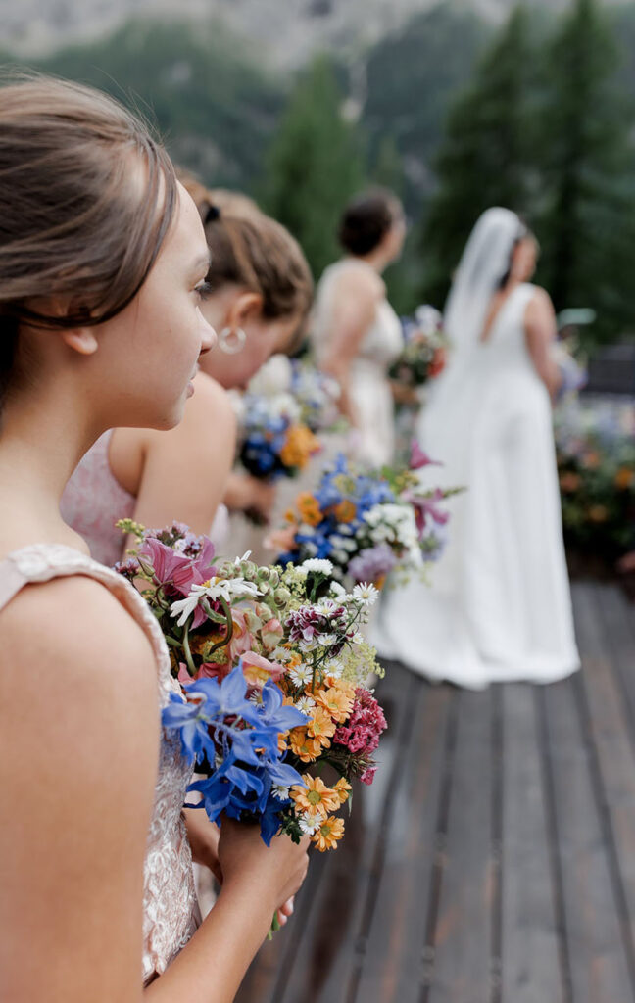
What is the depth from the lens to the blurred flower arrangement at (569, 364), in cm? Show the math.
Opposite edges: (559, 335), (562, 400)
True size parallel to the image plane ≈ 37.9 cm
Size in pixels = √((562 − 559)² + (400 − 335)²) = 65 px
Focal length ≈ 830 px
Depth = focal length × true size / size in pixels = 830 × 37.9 / 65 = 484.0 cm
